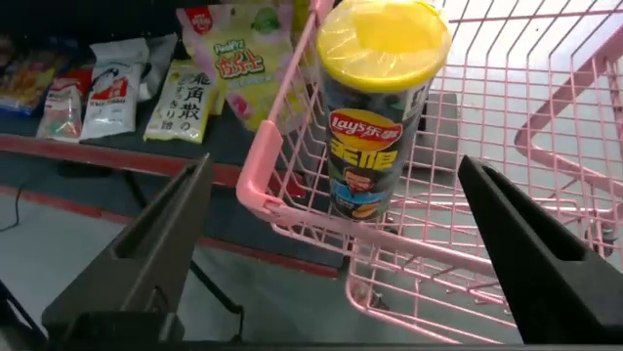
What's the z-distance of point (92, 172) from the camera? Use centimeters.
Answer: It's 113.7 cm away.
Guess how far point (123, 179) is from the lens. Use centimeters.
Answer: Around 108.7 cm.
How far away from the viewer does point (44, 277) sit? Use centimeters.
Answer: I'd estimate 112.6 cm.
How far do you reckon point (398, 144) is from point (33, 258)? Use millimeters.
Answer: The distance is about 1481 mm.
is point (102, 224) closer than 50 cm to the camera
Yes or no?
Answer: no
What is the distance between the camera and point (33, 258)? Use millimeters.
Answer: 1172 mm.
